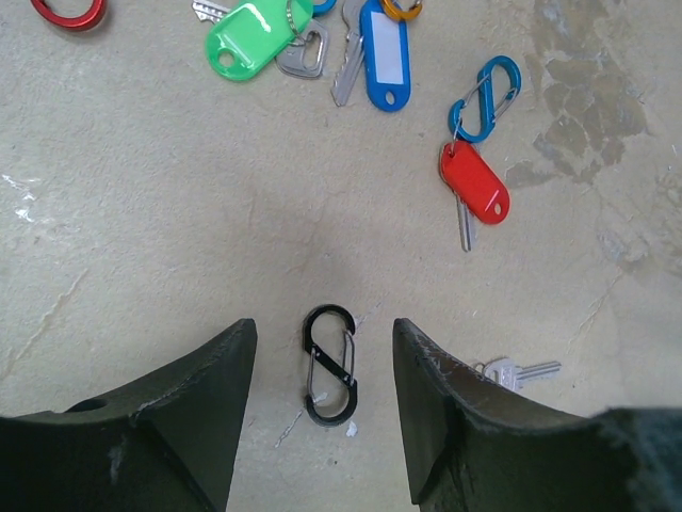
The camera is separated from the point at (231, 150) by 16.1 cm.
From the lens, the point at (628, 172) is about 24.4 cm away.
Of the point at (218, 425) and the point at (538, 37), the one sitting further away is the point at (538, 37).
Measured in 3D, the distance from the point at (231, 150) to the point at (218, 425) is 10.2 cm.
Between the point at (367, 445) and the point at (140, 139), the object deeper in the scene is the point at (367, 445).
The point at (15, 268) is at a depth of 13.6 cm.
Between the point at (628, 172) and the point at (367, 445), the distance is 21.7 cm.
